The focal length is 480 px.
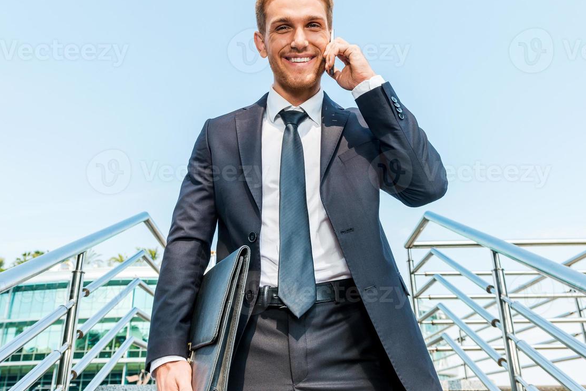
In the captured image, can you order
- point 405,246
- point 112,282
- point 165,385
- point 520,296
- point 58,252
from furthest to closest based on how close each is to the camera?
point 112,282, point 405,246, point 520,296, point 58,252, point 165,385

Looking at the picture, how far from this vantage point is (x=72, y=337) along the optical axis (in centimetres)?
200

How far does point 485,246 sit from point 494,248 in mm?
92

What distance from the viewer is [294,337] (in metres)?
1.15

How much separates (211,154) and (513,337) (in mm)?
1500

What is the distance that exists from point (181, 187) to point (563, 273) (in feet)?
4.04

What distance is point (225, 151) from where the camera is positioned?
1406mm

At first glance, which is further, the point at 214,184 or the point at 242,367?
the point at 214,184

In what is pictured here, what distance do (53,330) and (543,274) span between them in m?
38.5

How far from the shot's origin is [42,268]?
171 centimetres

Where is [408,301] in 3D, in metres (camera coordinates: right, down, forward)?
(0.28, 0.26, 1.19)

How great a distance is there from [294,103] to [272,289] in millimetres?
598

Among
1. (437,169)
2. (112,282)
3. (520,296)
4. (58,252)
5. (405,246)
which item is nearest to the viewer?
(437,169)

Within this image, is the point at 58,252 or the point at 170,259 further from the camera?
the point at 58,252

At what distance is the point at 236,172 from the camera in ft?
4.46

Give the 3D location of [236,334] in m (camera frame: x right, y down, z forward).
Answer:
(-0.13, 0.33, 1.15)

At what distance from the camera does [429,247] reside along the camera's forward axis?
3.54 meters

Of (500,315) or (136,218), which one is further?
(136,218)

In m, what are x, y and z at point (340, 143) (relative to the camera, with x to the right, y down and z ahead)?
(0.14, -0.15, 1.39)

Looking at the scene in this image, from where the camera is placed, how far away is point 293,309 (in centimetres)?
113

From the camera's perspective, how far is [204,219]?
1.34 meters

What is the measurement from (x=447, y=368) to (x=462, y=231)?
6.76ft

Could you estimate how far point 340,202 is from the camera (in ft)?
4.21
